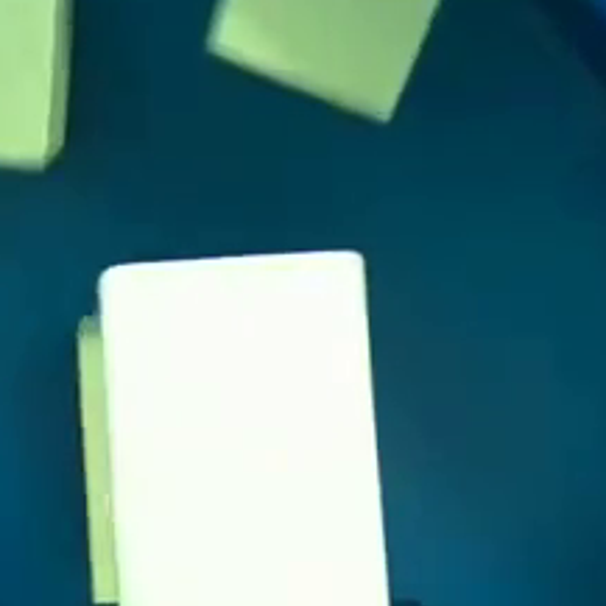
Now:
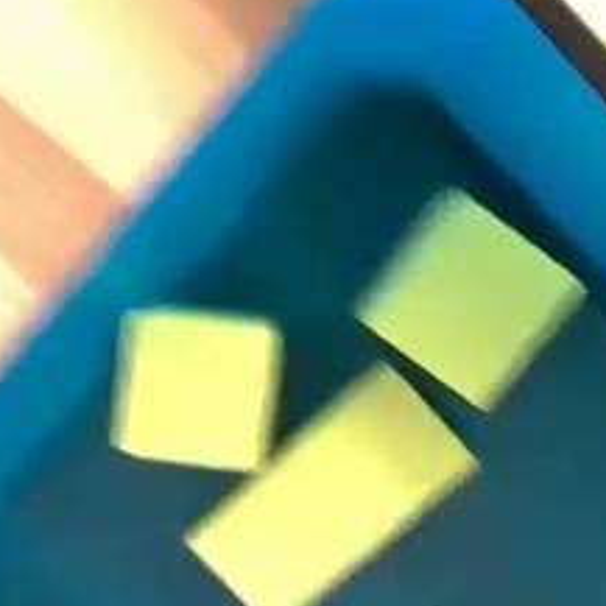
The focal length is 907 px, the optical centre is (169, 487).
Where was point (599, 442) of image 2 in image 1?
[481, 137]
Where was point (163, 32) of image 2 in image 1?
out of view
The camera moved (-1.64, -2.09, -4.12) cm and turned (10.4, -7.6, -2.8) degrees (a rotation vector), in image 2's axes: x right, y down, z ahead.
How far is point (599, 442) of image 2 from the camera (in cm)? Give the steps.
In image 1: (481, 137)
Lens distortion: small
Without the rotation = (481, 137) rotated by (-10.4, 7.6, 2.8) degrees = (616, 320)
Shift in y = 320 - 442 = -122 px
Pixels from centre = 320 - 487 = -167 px
Depth = (focal length * move down - pixels from centre * move ahead) / shift = (907 * (-2.09) - (-167) * (-4.12)) / (-122) = (-1895.63 - 688.04) / (-122) = -2583.67 / (-122) = 21.2 cm
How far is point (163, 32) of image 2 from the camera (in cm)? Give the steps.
In image 1: out of view, so can't triangulate
Estimated depth ~ 20.0 cm
